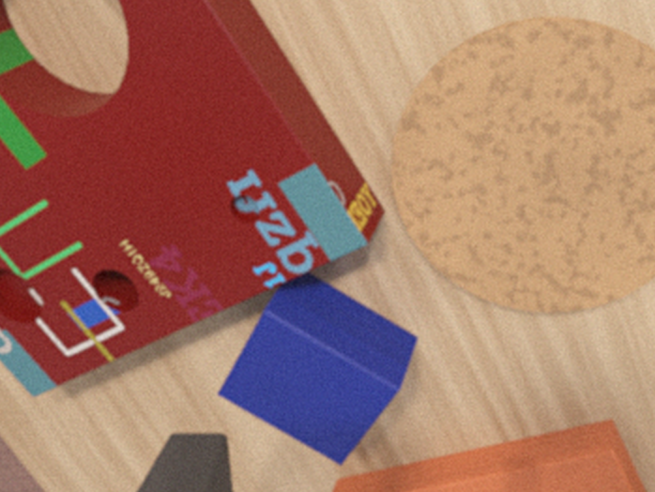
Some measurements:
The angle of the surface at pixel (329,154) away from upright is 0°.
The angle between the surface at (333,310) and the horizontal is 90°.
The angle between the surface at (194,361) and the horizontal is 0°.
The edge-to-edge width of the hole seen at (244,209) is 0.01m.
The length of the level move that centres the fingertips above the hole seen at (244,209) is 0.08m.
